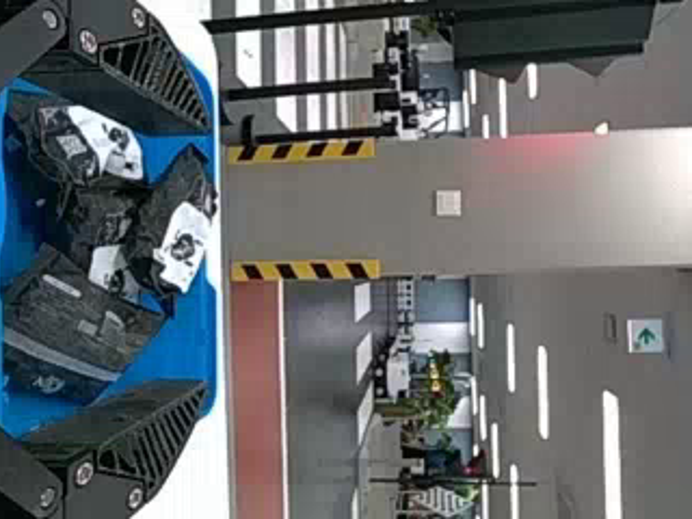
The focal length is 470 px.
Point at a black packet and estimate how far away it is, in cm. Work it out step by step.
Position in the image: (78, 331)
Edge pixels: (33, 389), (96, 288)
Size in the image = √((96 − 33)² + (389 − 288)²) = 119 px
Physical size ≈ 7.5 cm
Distance = focal length × physical size / size in the image = 470 × 7.5 / 119 = 29.6 cm
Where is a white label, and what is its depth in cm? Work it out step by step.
Position in the image: (180, 254)
Edge pixels: (165, 280), (200, 210)
Size in the image = √((200 − 165)² + (280 − 210)²) = 78 px
Physical size ≈ 6.7 cm
Distance = focal length × physical size / size in the image = 470 × 6.7 / 78 = 40.4 cm
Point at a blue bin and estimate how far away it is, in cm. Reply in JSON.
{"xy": [180, 351], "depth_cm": 43.7}
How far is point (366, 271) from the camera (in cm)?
241.3
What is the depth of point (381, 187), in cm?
242.6
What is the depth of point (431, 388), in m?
9.732
